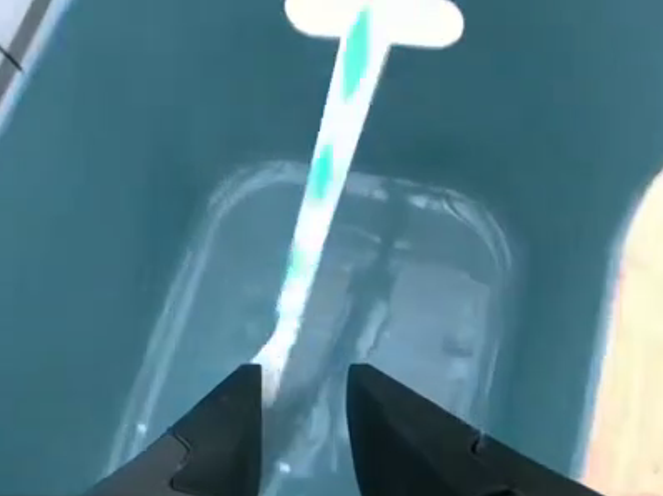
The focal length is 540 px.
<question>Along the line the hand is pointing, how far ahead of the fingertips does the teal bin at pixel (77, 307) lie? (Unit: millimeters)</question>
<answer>94 mm</answer>
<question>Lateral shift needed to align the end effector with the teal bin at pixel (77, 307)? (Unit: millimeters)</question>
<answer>Left by 78 mm</answer>
